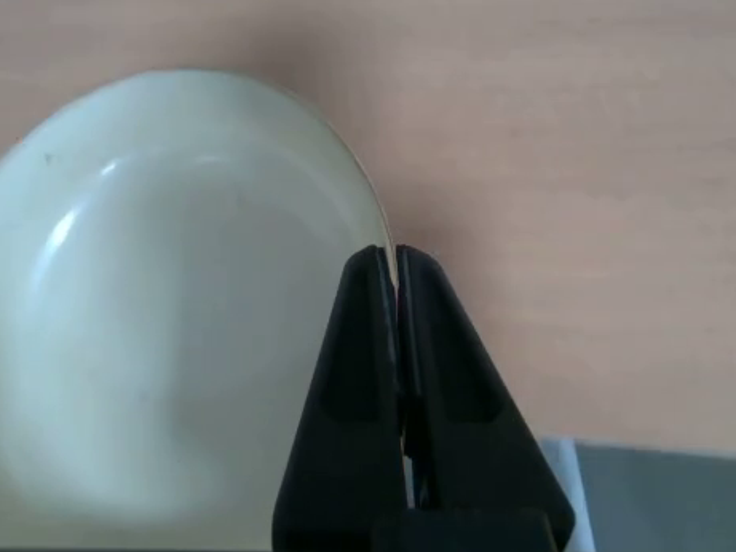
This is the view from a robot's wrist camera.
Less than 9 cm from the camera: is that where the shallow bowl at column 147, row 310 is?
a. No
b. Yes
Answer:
a
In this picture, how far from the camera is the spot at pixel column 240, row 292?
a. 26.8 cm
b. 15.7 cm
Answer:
b
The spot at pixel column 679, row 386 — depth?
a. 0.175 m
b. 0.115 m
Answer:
a
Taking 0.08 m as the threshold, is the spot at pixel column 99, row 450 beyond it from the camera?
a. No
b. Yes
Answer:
b
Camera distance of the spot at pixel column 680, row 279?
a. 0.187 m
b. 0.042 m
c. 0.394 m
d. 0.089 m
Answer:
a
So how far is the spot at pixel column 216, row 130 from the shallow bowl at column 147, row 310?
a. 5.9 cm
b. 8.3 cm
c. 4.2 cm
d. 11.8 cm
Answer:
a
